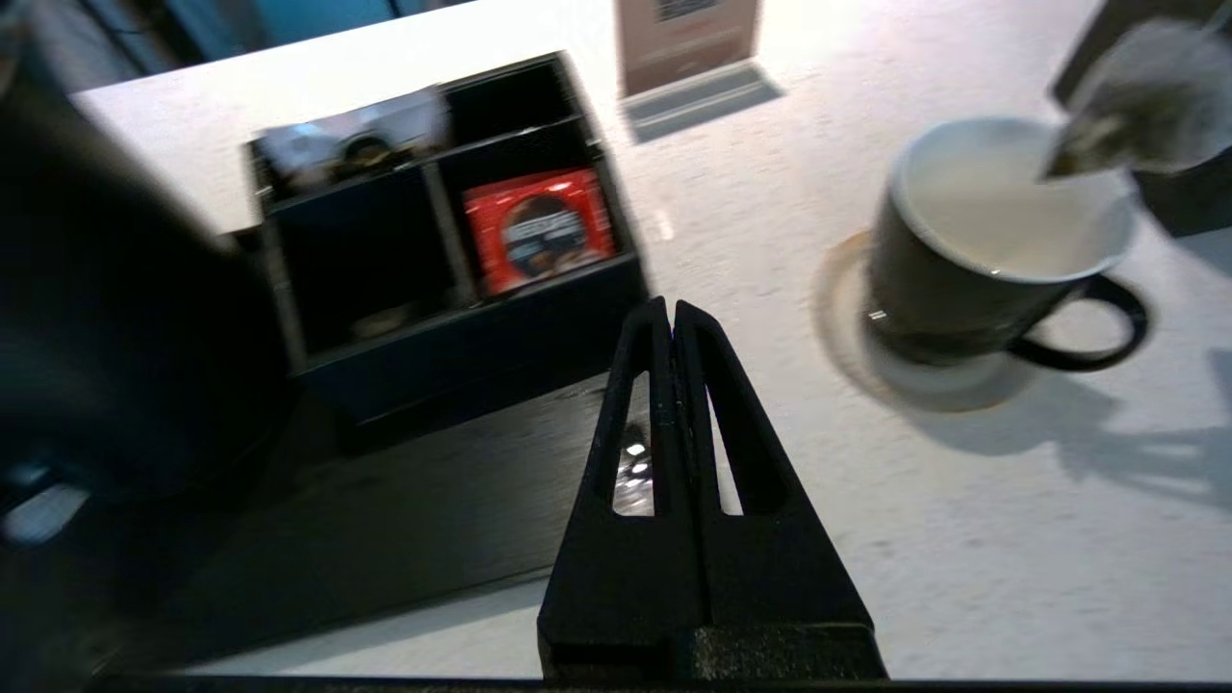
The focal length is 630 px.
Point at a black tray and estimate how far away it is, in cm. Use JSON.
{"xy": [370, 251], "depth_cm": 33.1}
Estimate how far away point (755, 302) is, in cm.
34.6
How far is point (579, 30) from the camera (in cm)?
48.3
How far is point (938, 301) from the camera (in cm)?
25.9
